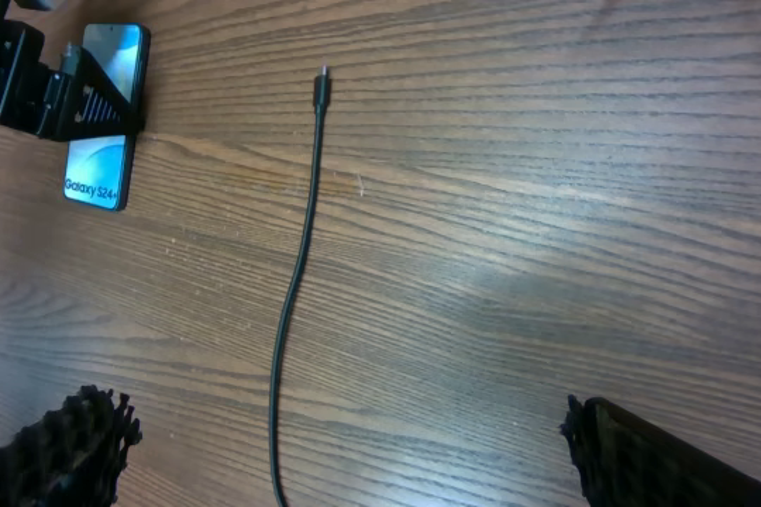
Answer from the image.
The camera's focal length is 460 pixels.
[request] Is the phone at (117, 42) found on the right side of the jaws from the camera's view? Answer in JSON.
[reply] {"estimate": false}
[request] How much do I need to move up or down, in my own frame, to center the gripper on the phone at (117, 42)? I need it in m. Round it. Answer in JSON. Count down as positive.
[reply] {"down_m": -0.07}
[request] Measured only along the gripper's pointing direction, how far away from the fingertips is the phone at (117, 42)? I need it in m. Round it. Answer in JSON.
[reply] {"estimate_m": 0.35}
